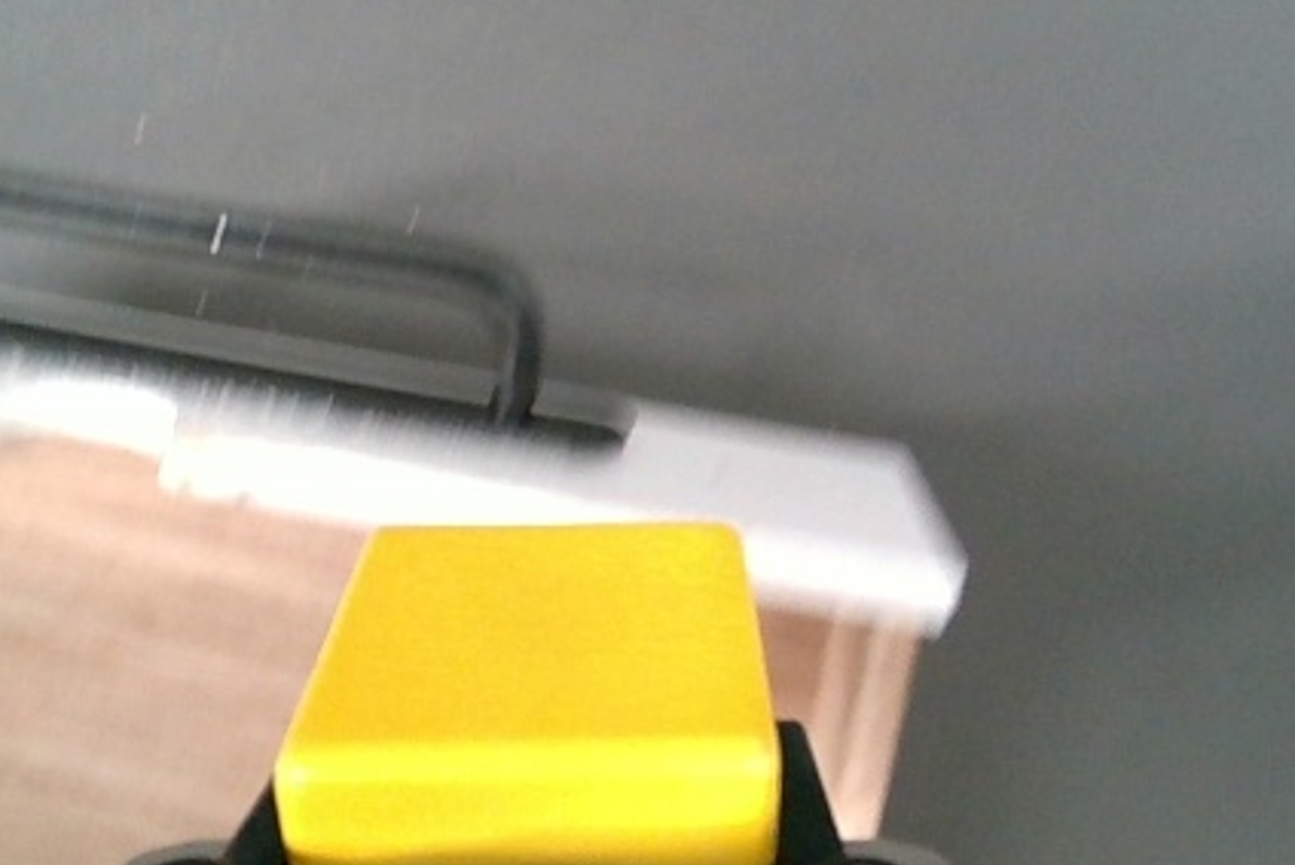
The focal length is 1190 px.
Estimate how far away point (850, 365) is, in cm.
37.5
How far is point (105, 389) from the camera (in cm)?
22.4
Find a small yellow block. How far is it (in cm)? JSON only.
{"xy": [526, 774], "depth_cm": 11.2}
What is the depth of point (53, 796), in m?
0.295
